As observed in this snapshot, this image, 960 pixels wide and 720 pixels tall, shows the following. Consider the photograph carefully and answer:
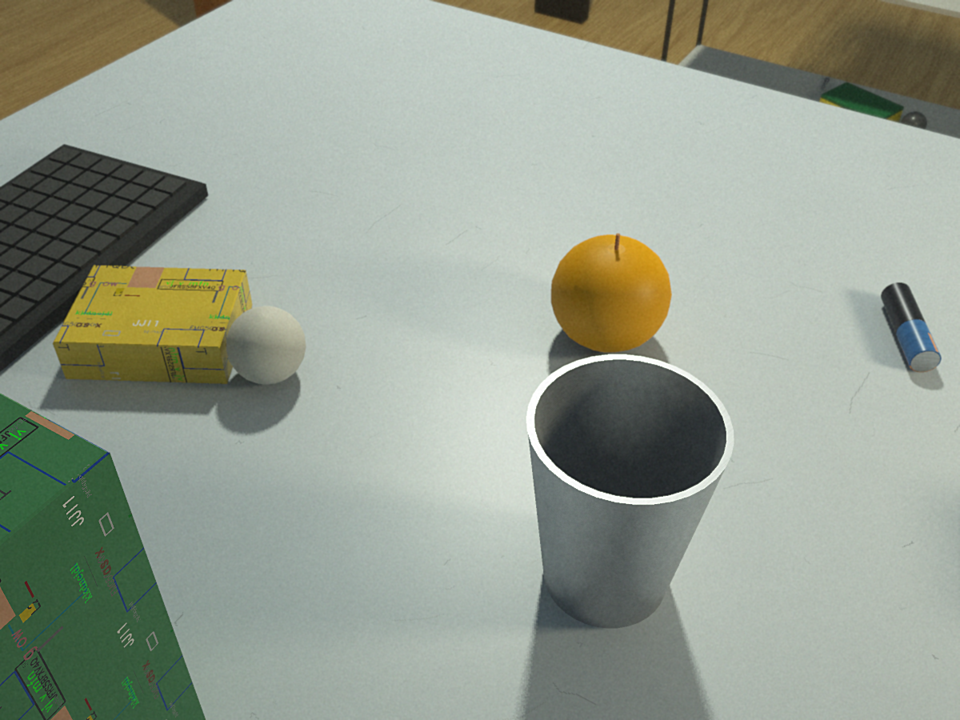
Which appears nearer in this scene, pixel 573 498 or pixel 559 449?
pixel 573 498

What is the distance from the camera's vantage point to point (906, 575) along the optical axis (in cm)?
48.7

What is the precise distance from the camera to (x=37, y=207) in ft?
2.242

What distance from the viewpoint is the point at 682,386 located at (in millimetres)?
438

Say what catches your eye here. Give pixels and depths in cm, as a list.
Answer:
- cup [626, 454]: 47.4 cm
- ball [266, 345]: 55.1 cm

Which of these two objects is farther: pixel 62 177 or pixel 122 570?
pixel 62 177

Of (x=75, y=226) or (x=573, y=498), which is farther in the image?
(x=75, y=226)

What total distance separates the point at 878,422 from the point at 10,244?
0.555m

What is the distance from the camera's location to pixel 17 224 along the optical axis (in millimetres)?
669

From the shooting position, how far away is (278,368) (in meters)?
0.558

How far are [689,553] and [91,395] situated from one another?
34.7cm

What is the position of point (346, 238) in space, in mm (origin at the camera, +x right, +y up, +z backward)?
(-93, 85, -690)

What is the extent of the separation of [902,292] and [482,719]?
383 mm

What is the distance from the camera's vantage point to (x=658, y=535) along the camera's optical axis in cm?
40.2

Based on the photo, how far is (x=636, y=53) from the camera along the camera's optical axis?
236.9cm

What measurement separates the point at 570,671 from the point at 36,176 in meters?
0.524

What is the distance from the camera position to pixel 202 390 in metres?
0.577

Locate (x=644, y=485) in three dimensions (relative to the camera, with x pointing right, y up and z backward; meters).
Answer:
(0.080, -0.061, -0.479)
